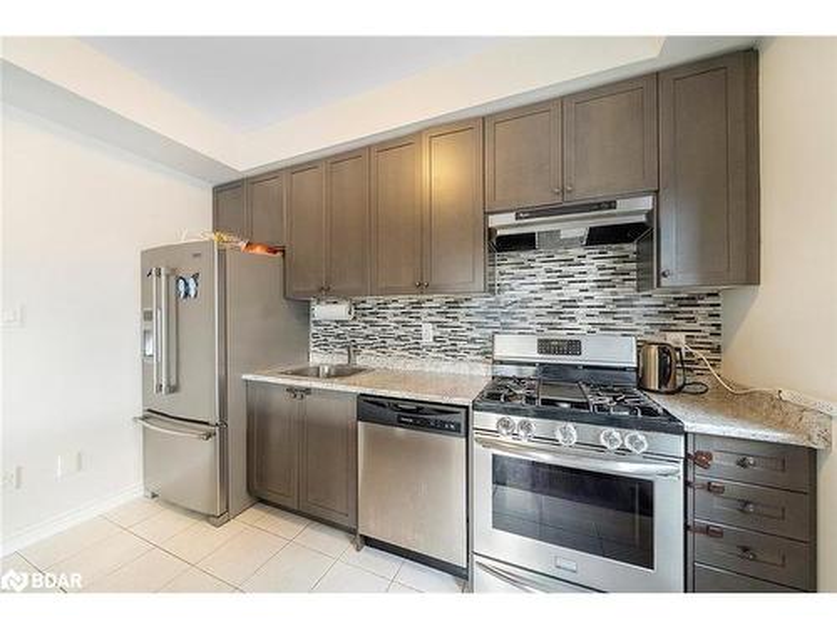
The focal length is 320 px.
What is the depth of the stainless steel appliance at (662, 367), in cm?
146.6
